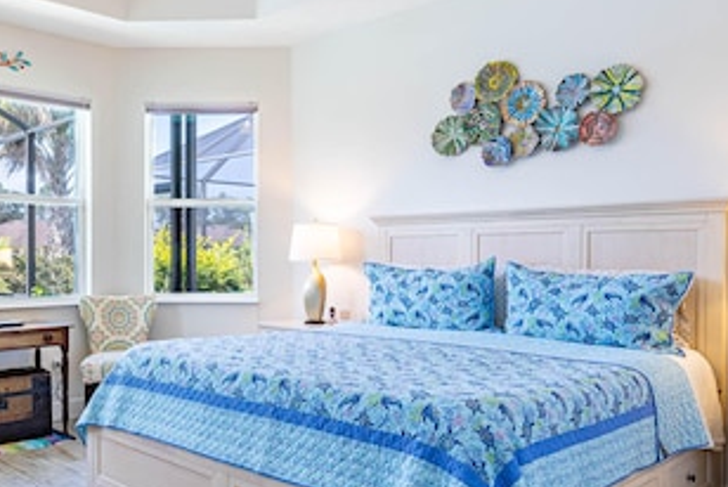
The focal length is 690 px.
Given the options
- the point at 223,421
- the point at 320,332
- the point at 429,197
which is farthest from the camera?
the point at 429,197

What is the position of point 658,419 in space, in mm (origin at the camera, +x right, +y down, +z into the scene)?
(1080, 664, 2782)

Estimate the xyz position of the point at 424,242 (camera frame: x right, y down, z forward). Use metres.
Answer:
(0.35, -0.01, 4.48)

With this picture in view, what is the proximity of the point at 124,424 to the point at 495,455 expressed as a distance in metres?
1.67

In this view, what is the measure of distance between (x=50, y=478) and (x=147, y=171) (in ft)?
8.13

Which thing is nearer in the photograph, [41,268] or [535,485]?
[535,485]

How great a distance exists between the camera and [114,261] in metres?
5.10

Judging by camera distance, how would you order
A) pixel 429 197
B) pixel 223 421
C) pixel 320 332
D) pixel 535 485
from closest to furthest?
pixel 535 485 → pixel 223 421 → pixel 320 332 → pixel 429 197

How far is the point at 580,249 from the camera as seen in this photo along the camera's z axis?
12.7ft

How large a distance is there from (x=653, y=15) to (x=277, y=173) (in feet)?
8.80

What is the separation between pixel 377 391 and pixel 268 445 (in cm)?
45

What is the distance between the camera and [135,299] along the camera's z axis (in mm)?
4852

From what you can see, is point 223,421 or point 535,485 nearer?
point 535,485

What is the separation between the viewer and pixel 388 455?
204 centimetres

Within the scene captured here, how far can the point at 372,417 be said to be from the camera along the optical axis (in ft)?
6.95

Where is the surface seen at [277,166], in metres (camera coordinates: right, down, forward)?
(-0.69, -0.59, 5.27)

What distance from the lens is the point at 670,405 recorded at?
2.86 m

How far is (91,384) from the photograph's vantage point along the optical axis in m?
4.40

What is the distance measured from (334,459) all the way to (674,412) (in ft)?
4.83

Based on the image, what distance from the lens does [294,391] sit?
234 centimetres

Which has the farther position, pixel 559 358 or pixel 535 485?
pixel 559 358

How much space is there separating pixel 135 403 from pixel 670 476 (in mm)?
2207

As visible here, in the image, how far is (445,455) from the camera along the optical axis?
1.93 meters
